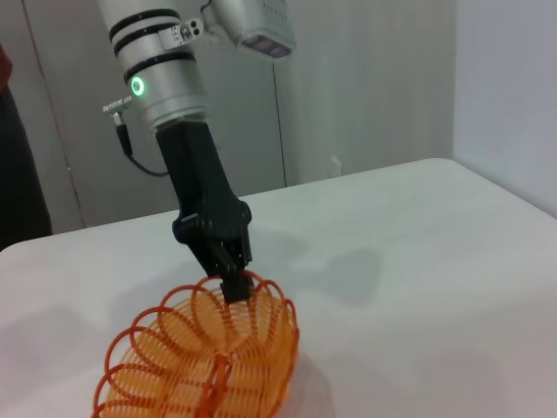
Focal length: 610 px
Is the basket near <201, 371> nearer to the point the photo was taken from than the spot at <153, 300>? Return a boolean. True
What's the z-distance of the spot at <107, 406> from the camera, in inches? About 17 inches
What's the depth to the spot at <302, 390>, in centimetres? About 47 centimetres
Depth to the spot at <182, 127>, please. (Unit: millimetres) About 430 millimetres
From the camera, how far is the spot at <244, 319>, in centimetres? About 48 centimetres
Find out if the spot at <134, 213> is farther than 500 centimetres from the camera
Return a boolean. False
